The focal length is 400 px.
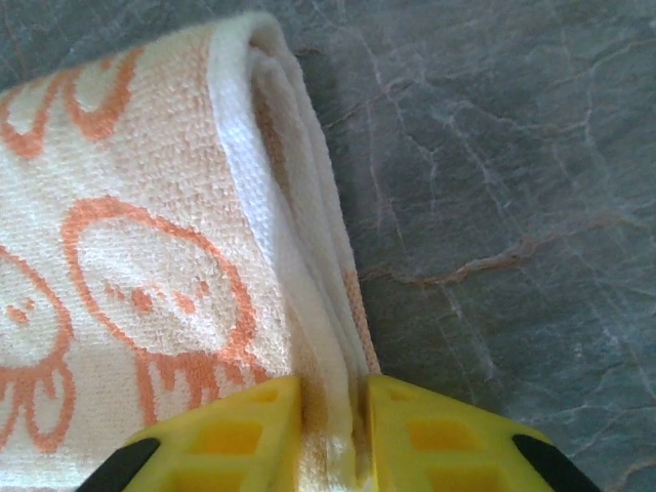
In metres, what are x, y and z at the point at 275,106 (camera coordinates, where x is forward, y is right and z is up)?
(0.076, -0.011, 0.026)

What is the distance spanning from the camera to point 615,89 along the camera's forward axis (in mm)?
70

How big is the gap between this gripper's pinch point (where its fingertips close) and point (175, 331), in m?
0.043

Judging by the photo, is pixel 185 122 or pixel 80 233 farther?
pixel 80 233

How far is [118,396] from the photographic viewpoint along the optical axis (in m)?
0.113

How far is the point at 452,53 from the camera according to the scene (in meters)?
0.076

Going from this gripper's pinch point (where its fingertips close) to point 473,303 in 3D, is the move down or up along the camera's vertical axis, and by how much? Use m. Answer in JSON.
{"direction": "up", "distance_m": 0.022}

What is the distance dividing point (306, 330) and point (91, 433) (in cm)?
8.6

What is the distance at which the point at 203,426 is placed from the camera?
68mm

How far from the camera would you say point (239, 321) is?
91mm

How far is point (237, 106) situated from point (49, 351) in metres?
0.101

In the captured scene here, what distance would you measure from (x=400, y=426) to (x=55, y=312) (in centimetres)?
10.3

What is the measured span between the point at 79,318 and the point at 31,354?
0.027 meters

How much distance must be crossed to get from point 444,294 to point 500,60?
4.8cm

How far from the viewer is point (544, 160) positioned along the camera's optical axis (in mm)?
76

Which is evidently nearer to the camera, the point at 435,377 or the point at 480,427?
the point at 480,427

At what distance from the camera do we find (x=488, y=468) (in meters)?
0.058

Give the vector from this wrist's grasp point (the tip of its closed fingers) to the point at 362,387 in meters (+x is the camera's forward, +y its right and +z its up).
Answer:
(-0.008, 0.006, 0.004)

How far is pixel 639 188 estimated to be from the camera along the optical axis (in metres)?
0.073

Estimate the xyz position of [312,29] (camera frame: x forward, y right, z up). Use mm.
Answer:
(82, -4, 44)

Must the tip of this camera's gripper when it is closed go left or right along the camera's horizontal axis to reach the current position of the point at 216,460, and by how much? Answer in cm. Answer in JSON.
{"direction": "left", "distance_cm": 1.7}

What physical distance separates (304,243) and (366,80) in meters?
0.035

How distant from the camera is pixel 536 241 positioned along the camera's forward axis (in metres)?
0.080

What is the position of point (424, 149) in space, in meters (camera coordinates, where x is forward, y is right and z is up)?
(0.082, 0.019, 0.019)
